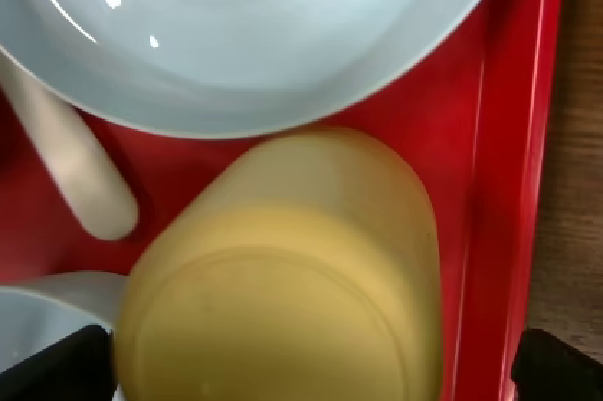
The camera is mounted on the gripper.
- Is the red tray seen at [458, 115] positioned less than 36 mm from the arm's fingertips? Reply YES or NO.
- NO
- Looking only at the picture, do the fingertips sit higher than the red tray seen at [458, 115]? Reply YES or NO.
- NO
